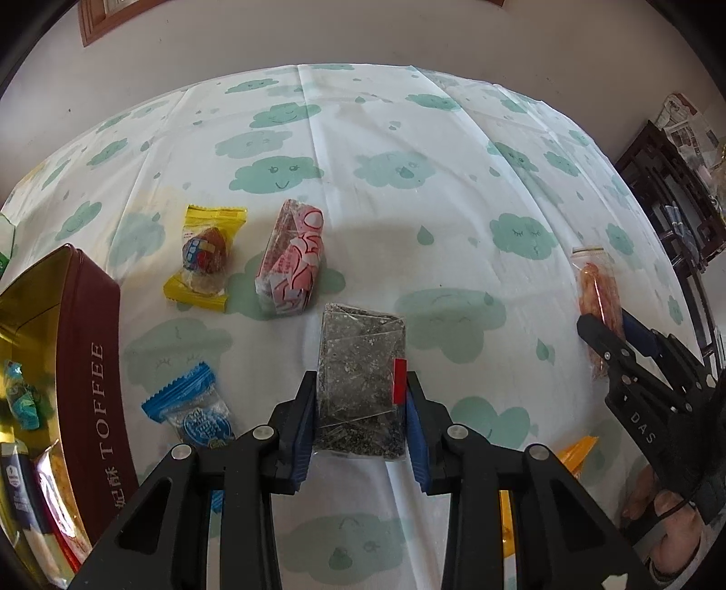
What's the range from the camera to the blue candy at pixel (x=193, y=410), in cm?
10.0
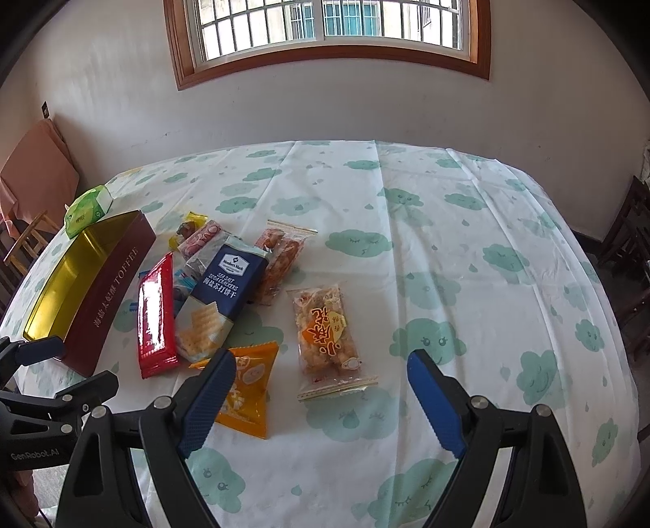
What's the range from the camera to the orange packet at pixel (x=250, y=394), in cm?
15.7
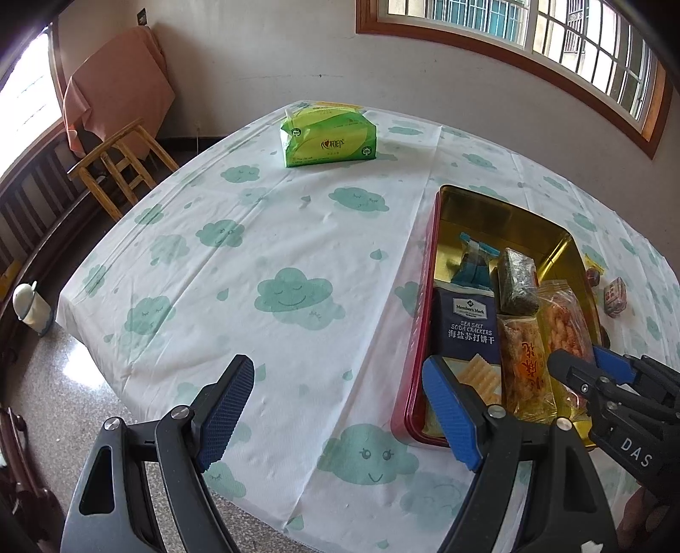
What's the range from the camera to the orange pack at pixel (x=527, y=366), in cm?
16.0
